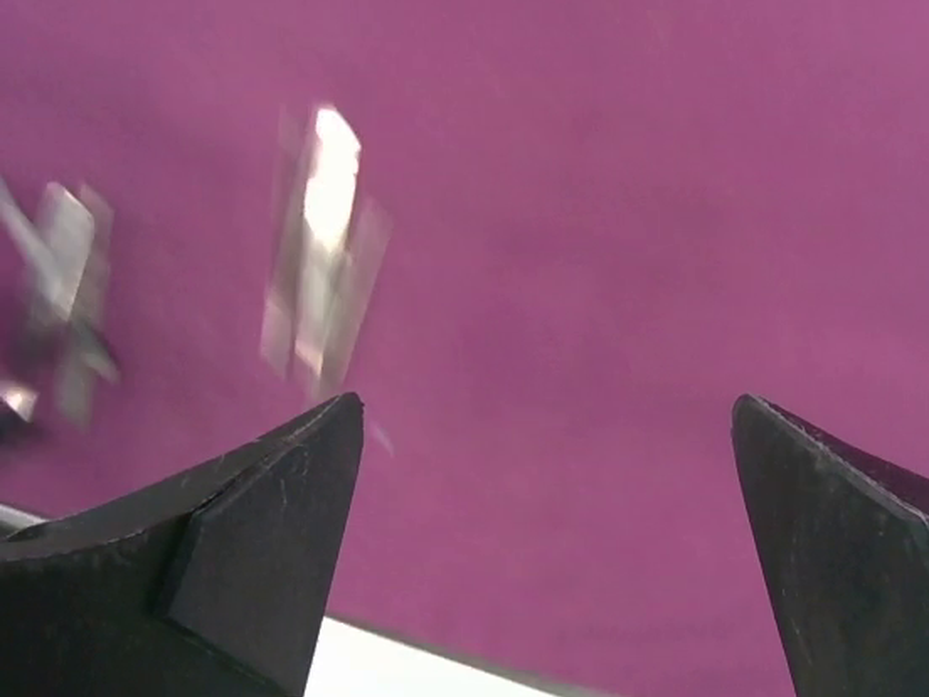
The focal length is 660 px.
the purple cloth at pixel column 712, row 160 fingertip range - 0.182 m
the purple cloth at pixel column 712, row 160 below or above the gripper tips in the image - above
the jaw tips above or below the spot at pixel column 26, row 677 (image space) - above
